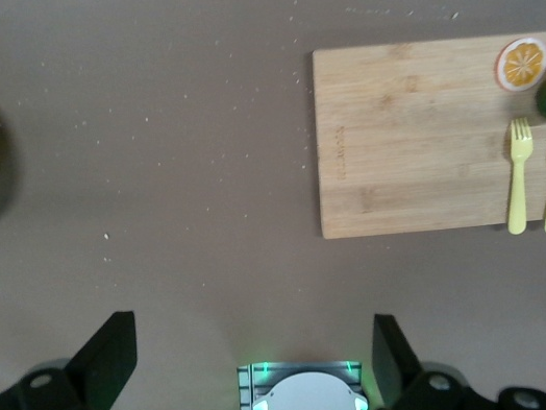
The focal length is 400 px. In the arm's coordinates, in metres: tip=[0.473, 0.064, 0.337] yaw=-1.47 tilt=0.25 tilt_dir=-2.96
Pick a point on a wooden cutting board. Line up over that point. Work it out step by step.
Wooden cutting board: pixel (415, 117)
Where the gripper would land: (266, 124)
Error right in the image: about 0.173 m
Error up in the image: about 0.010 m
Image right, in the arm's axes = (cos(yaw), sin(yaw)) = (cos(-1.47), sin(-1.47)) = (0.101, -0.995)
Image up, in the arm's axes = (-sin(yaw), cos(yaw)) = (0.995, 0.101)
Move = error right * image right + error up * image up = 0.173 * (0.101, -0.995) + 0.010 * (0.995, 0.101) = (0.027, -0.171) m
New position = tip + move = (0.473, 0.064) + (0.027, -0.171) = (0.500, -0.107) m
Length of the move = sqrt(0.027^2 + (-0.171)^2) = 0.173 m
Already lined up (within 0.02 m)? 0.173 >= 0.02, so no
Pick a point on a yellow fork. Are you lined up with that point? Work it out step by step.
Yellow fork: pixel (522, 136)
Where the gripper would land: (266, 124)
Error right in the image: about 0.301 m
Error up in the image: about -0.013 m
Image right, in the arm's axes = (cos(yaw), sin(yaw)) = (cos(-1.47), sin(-1.47)) = (0.101, -0.995)
Image up, in the arm's axes = (-sin(yaw), cos(yaw)) = (0.995, 0.101)
Move = error right * image right + error up * image up = 0.301 * (0.101, -0.995) + (-0.013) * (0.995, 0.101) = (0.017, -0.301) m
New position = tip + move = (0.473, 0.064) + (0.017, -0.301) = (0.490, -0.237) m
Length of the move = sqrt(0.017^2 + (-0.301)^2) = 0.301 m
Lined up (within 0.02 m)? 0.301 >= 0.02, so no
